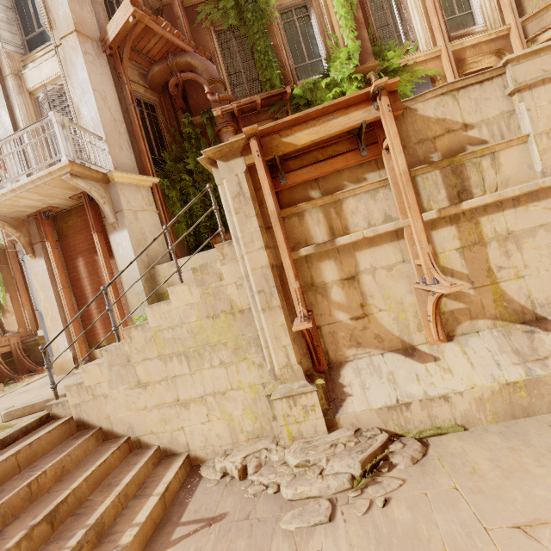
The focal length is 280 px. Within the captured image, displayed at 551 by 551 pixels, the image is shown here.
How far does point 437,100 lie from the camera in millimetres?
3941

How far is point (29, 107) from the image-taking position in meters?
7.74

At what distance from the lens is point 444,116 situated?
3.94 meters

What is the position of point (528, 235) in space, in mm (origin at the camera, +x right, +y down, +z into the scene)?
(3497, -554, 3812)

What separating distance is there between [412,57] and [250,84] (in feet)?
17.4

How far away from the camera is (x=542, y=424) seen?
335cm

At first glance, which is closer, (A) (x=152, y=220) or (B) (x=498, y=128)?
(B) (x=498, y=128)

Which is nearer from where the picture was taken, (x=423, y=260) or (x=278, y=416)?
(x=423, y=260)

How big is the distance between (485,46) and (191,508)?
13921mm

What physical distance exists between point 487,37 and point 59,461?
14.9 meters

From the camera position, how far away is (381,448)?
3.48m

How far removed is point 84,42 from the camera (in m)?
7.14

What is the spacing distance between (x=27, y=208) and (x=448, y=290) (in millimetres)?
9255

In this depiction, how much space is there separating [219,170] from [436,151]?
10.3 ft

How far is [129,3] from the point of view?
21.9ft

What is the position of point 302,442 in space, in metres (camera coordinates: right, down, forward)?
(0.37, 2.29, 3.77)

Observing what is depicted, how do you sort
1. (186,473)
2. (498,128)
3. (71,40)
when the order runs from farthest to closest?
(71,40)
(186,473)
(498,128)

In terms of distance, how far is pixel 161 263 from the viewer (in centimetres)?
737

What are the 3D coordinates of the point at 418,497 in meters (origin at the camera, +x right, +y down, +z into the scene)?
(1.49, 2.30, 2.86)

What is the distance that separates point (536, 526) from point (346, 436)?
186 cm

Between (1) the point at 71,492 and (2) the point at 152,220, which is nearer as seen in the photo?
(1) the point at 71,492

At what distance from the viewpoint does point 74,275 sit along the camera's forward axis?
7.74m

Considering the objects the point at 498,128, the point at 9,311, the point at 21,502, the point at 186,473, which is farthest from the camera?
the point at 9,311
